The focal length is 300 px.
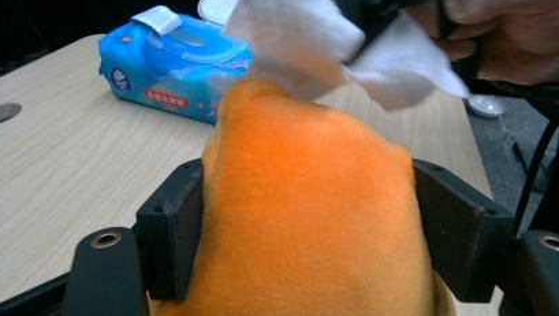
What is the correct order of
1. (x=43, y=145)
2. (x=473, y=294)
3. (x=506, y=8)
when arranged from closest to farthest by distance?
(x=473, y=294)
(x=506, y=8)
(x=43, y=145)

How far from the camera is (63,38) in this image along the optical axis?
118.1 cm

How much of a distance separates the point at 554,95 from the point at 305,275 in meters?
0.232

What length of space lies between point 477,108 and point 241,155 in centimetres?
165.3

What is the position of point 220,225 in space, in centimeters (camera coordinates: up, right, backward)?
(-1.8, -1.6, -8.0)

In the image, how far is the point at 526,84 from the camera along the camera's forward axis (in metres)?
0.189

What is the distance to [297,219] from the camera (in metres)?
0.077

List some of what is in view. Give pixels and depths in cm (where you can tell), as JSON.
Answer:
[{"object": "orange plush", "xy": [313, 199], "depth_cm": 7.9}, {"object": "wipe", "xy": [313, 40]}]

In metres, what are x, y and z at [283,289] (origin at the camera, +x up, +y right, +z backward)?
(-0.031, 0.001, -0.069)

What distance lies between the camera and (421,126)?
308 millimetres

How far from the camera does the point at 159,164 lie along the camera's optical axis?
0.272 m

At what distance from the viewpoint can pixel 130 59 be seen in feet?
1.002

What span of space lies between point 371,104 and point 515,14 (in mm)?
196

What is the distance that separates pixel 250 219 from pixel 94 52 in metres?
0.507

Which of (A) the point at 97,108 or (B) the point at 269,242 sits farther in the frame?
(A) the point at 97,108

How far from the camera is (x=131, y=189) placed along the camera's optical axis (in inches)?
9.86

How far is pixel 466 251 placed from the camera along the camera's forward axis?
2.78 inches

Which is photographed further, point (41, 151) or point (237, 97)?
point (41, 151)
